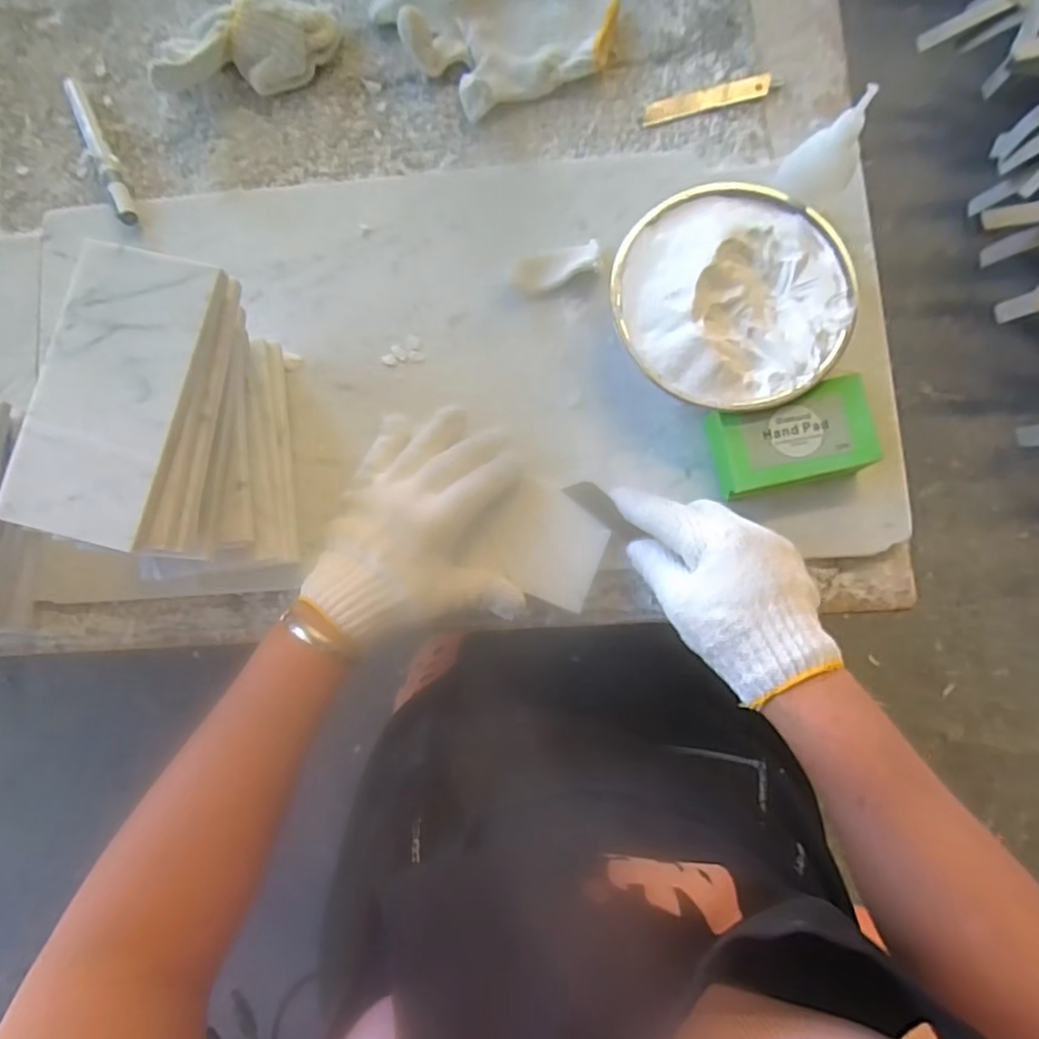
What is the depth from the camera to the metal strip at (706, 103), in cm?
45.2
